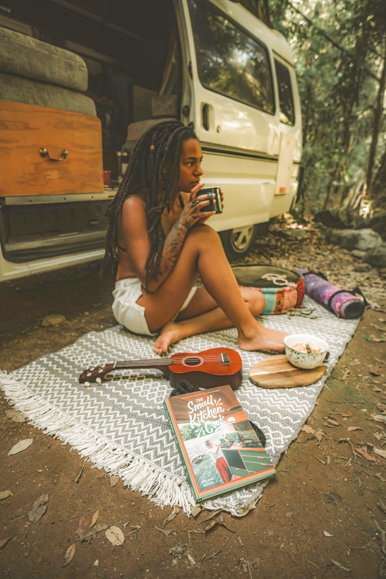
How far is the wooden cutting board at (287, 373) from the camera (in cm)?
156.2
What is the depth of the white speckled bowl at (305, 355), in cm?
158.5
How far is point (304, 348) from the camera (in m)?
1.60
